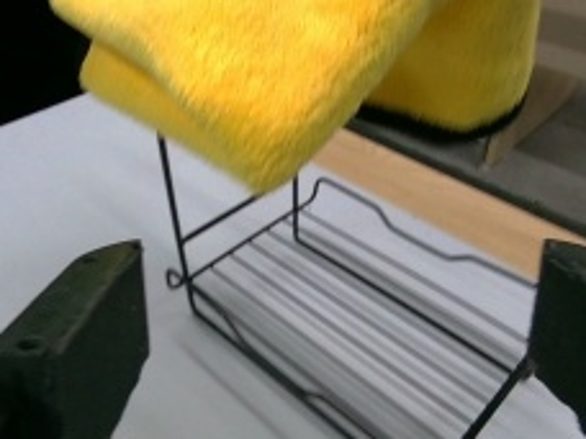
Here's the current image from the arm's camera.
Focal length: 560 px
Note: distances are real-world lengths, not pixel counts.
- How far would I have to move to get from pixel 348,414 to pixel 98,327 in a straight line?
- ~27.6 centimetres
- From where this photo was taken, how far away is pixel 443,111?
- ~19.1 centimetres
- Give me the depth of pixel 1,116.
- ~153.6 centimetres
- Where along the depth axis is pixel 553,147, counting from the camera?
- ~169.6 centimetres
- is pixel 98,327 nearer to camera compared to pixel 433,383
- yep
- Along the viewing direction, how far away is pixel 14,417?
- ~6.5 centimetres
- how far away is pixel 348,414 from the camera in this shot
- ~32.6 centimetres
